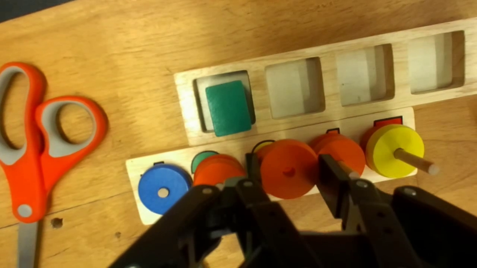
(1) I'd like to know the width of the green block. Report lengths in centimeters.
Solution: 2.4 centimeters
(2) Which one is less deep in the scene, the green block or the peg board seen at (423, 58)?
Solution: the green block
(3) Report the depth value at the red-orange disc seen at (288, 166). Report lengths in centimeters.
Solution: 16.4 centimeters
